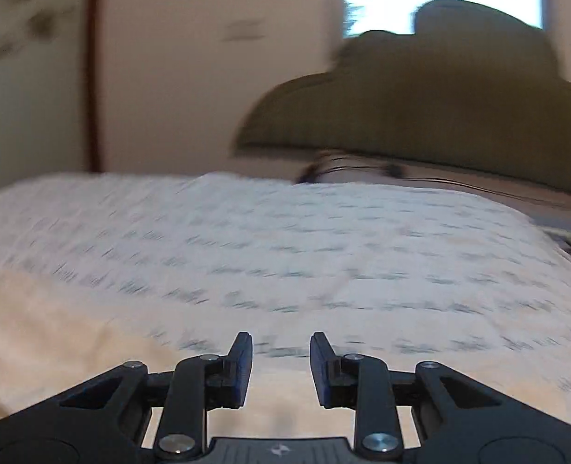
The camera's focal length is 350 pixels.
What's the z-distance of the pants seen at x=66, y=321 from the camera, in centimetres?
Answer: 26.2
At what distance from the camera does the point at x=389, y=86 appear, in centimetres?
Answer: 130.0
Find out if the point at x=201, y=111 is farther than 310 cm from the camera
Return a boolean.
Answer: false
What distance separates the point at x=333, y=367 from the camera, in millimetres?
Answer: 102
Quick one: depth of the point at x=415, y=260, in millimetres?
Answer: 435
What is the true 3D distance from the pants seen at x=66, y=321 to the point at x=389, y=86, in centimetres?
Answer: 139.0
